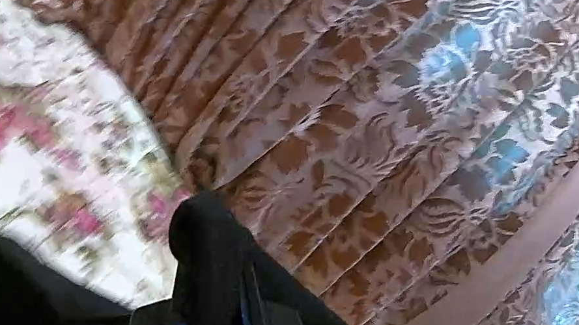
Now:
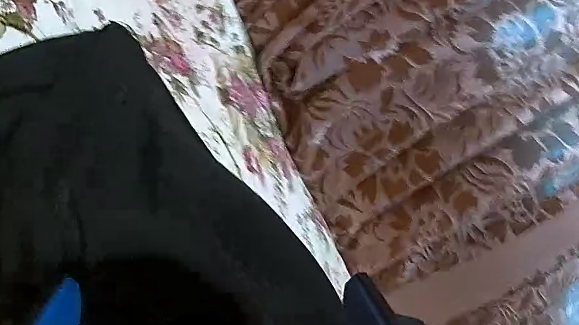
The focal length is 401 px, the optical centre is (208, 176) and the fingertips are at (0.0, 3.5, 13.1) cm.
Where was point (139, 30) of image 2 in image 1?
[30, 205]
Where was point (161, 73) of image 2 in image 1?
[66, 249]
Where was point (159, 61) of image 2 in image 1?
[61, 232]
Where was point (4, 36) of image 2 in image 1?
out of view
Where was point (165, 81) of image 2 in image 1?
[70, 262]
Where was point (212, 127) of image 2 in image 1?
[137, 285]
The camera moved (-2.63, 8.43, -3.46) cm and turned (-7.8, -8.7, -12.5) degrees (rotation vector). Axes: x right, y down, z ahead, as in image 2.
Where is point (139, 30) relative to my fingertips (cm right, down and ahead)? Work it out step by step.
Same point in image 1: (30, 205)
Lens distortion: too large to triangulate
Depth by eye ≈ 31.3 cm
Right of the camera ≈ -5.8 cm
Down from the camera ≈ -12.1 cm
From the fingertips = (right, down, depth) - fingertips = (-5.8, -12.1, 31.3) - (0.0, 3.5, 13.1) = (-5.8, -15.6, 18.2) cm
Would closing now pinch that exact spot? no
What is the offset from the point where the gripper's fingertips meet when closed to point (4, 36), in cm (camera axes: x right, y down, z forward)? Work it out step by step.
Same point in image 1: out of view, so can't triangulate
Depth by eye ≈ 15.6 cm
Right of the camera ≈ -9.2 cm
Down from the camera ≈ -6.3 cm
From the fingertips = (right, down, depth) - fingertips = (-9.2, -6.3, 15.6) - (0.0, 3.5, 13.1) = (-9.2, -9.8, 2.5) cm
Would closing now pinch that exact spot? no
